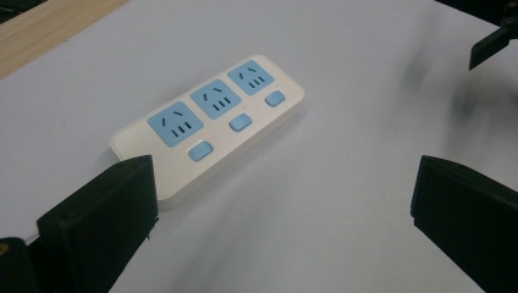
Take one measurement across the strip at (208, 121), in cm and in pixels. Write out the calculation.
Real size ≈ 7.2 cm
Edges: (187, 91), (234, 156)
Size in pixels = √((234 − 187)² + (156 − 91)²) = 80 px
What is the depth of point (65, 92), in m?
0.250
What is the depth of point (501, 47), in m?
0.254
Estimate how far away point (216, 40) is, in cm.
30.9
